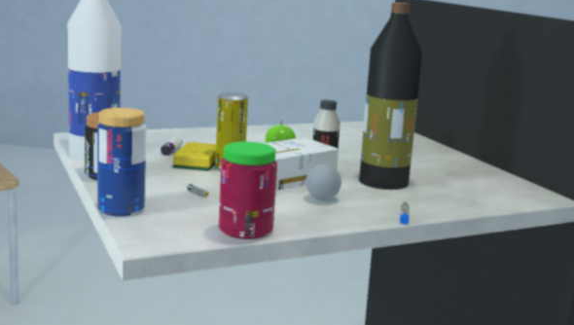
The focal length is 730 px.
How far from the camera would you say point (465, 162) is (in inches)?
56.29

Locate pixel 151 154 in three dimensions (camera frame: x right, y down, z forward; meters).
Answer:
(-0.250, -0.016, 1.358)

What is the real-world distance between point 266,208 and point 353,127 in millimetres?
733

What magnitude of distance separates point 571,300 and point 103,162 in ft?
2.69

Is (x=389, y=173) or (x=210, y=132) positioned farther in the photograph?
(x=210, y=132)

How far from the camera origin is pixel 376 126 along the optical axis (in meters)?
1.21

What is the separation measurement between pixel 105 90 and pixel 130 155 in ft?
1.00

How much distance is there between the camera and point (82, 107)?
1.28 metres

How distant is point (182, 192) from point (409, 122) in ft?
1.28

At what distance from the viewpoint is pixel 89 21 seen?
4.071ft

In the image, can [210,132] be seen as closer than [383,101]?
No

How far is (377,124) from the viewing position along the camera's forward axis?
1206 millimetres

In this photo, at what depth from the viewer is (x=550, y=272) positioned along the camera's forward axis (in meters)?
1.29

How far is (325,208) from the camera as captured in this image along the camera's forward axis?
44.07 inches

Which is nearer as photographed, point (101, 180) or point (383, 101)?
point (101, 180)

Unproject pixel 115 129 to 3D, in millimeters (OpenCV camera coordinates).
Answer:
(-233, -44, 1001)

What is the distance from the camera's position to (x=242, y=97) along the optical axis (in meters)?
1.25
